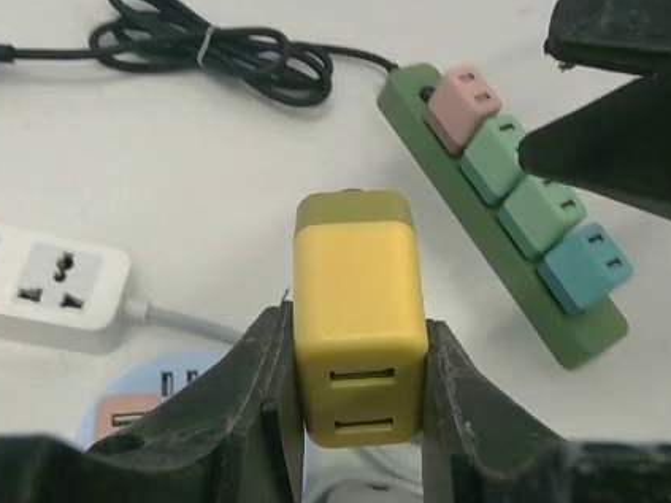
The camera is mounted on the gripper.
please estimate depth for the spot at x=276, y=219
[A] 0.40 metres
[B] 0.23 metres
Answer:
A
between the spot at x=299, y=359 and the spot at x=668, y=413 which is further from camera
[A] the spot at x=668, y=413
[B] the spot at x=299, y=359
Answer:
A
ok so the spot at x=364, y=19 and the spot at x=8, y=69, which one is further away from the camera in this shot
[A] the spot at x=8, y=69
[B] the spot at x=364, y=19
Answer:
B
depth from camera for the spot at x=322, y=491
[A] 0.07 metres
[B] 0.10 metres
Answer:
A
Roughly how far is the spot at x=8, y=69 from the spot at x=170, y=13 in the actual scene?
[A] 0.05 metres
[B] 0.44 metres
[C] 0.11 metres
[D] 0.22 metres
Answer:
C
